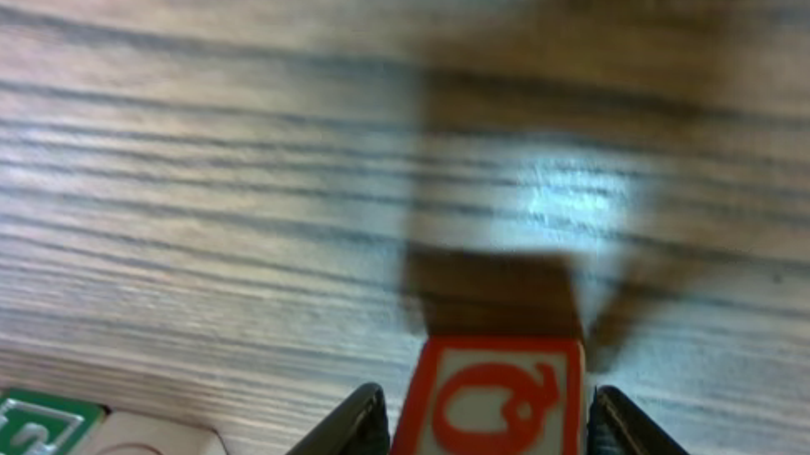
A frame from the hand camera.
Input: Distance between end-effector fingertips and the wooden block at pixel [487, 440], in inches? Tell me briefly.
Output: 0.5 inches, roughly.
